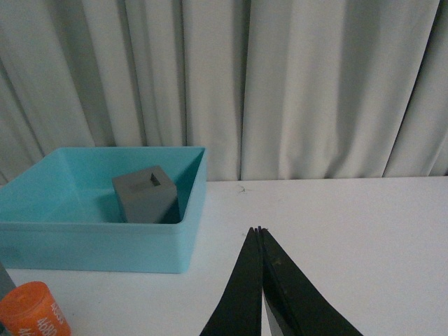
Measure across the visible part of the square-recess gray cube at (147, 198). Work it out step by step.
Actual size ≈ 9.4 cm
Edges: (119, 206), (176, 191)
Size in the image = √((176 - 119)² + (206 - 191)²) = 59 px
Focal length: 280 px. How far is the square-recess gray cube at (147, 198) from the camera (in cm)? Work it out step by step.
Distance from the camera = focal length · actual size / size in the image = 280 · 9.4 / 59 = 44.6 cm
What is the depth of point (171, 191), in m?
0.472
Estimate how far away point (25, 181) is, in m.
0.498
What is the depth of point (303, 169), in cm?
63.7
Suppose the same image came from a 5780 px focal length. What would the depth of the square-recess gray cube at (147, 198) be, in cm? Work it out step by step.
Distance from the camera = focal length · actual size / size in the image = 5780 · 9.4 / 59 = 920.9 cm
